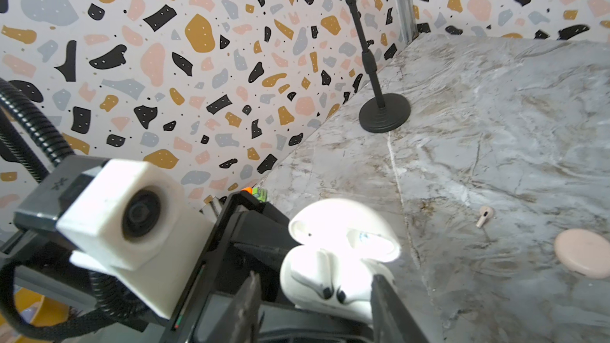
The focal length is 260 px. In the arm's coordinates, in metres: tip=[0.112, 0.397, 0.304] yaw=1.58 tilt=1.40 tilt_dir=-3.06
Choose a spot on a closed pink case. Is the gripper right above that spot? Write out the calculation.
Closed pink case: pixel (586, 252)
Where the gripper would land: (330, 308)
Gap right in the image ≈ 0.200 m
Gap up in the image ≈ 0.107 m
Image right, in the arm's axes = (cos(yaw), sin(yaw)) = (cos(1.58), sin(1.58)) = (-0.009, 1.000)
Image up, in the arm's axes = (-sin(yaw), cos(yaw)) = (-1.000, -0.009)
Move = gap right × image right + gap up × image up = 0.200 × (-0.009, 1.000) + 0.107 × (-1.000, -0.009) = (-0.109, 0.199) m
Goal = tip + move = (0.112, 0.397) + (-0.109, 0.199) = (0.003, 0.596) m
Distance to move = √((-0.109)² + 0.199²) = 0.227 m
Lined up (within 0.02 m)? 0.227 ≥ 0.02, so no
